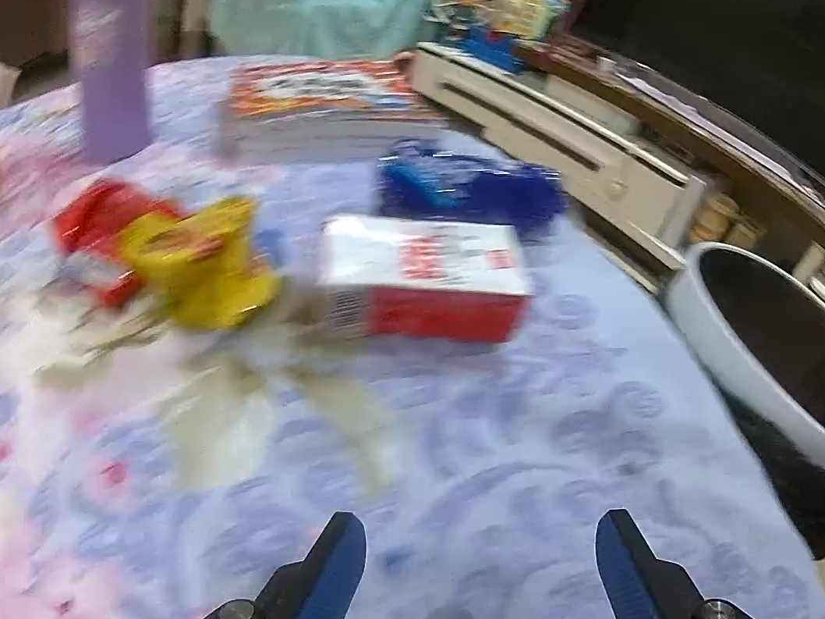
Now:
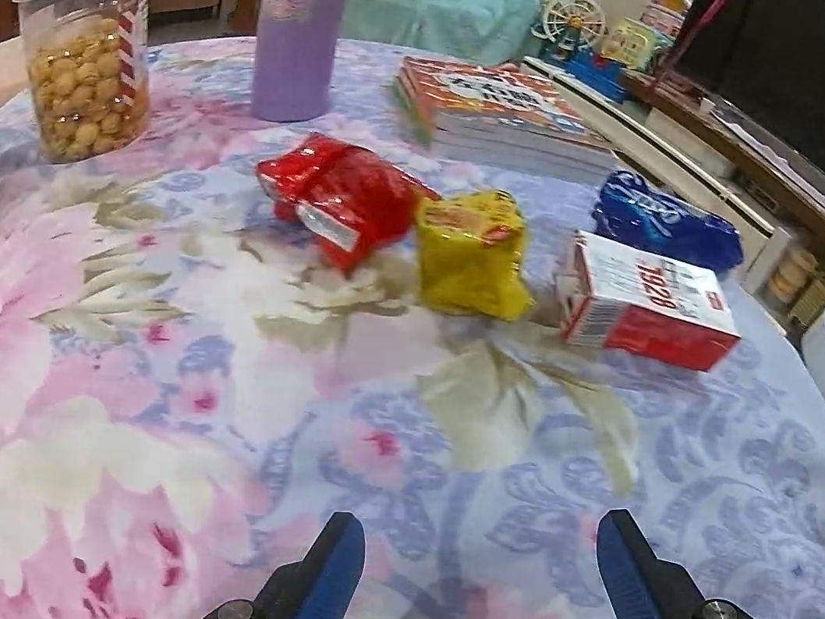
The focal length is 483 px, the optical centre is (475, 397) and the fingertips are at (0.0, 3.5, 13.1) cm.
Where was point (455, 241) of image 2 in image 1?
[168, 262]
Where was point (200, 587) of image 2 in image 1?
out of view
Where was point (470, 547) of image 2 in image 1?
[187, 570]
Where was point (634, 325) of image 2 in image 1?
[391, 306]
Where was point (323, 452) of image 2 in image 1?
[72, 487]
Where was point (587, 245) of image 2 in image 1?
[339, 230]
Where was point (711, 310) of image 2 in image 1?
[489, 271]
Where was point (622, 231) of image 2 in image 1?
[406, 204]
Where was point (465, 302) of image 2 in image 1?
[203, 319]
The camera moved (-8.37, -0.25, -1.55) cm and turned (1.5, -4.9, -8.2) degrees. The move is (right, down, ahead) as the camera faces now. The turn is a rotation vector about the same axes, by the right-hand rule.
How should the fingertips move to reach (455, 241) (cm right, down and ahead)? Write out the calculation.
In image 1: (168, 262)
Lens distortion: too large to triangulate
Estimated depth ≈ 17.0 cm
Right of the camera ≈ -0.7 cm
Down from the camera ≈ -5.7 cm
Offset = (right, down, depth) - fingertips = (-0.7, -5.7, 17.0) - (0.0, 3.5, 13.1) = (-0.7, -9.2, 3.9) cm
Between the fingers? no
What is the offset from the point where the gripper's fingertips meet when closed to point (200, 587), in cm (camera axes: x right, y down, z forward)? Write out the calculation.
In image 1: out of view, so can't triangulate
Estimated depth ≈ 11.5 cm
Right of the camera ≈ -7.9 cm
Down from the camera ≈ 5.5 cm
Offset = (right, down, depth) - fingertips = (-7.9, 5.5, 11.5) - (0.0, 3.5, 13.1) = (-7.9, 2.0, -1.6) cm
Between the fingers? no
